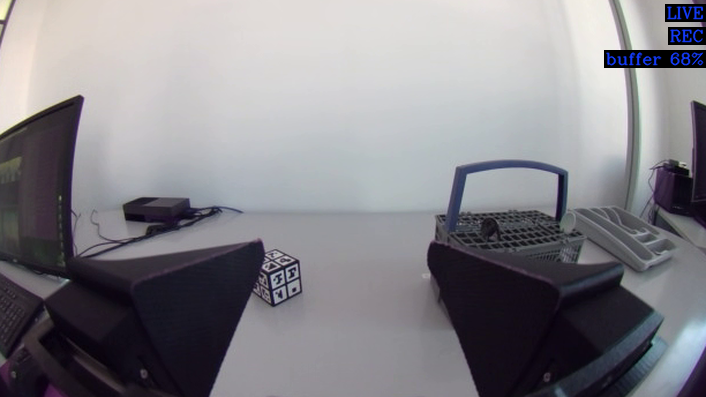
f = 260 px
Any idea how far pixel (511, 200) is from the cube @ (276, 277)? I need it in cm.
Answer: Roughly 84.3 centimetres.
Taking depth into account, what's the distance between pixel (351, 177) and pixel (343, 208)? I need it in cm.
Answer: Close to 10.3 centimetres.
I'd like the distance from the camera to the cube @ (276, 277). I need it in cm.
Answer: The depth is 35.7 centimetres.
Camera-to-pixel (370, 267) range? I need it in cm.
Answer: It's 48.8 centimetres away.
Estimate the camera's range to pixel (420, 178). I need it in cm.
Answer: I'd estimate 80.8 centimetres.
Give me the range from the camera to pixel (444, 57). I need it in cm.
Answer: Approximately 71.1 centimetres.
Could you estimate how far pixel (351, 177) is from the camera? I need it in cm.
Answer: That's 80.5 centimetres.
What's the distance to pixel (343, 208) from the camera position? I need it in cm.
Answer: About 82.9 centimetres from the camera.
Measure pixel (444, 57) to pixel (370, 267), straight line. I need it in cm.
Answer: It's about 67.2 centimetres.
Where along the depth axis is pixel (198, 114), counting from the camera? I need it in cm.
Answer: Estimated at 74.6 centimetres.
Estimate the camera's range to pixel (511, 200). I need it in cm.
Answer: Its depth is about 83.1 centimetres.
